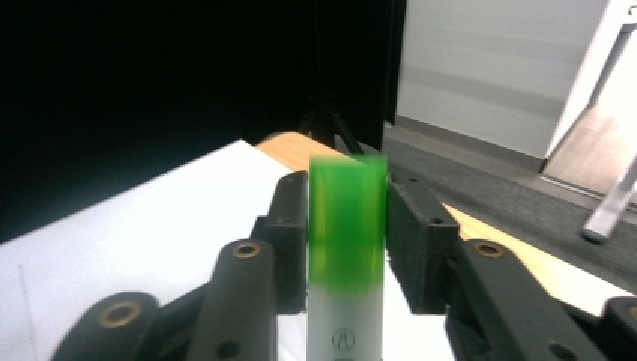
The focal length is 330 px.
Prompt: Depth-wise, which is further back, the point at (32, 203) or the point at (561, 48)?
Response: the point at (561, 48)

Prompt: How far from the camera would you say the point at (89, 35) is, in m?
Response: approximately 0.68 meters

Prompt: What's the distance from my viewpoint to the point at (522, 143), in m?
Response: approximately 1.50 meters

Prompt: distance camera the point at (332, 315)
I need it in m.
Response: approximately 0.09 meters

Prompt: depth of the point at (404, 164)
I need it in m.
Response: approximately 1.62 meters

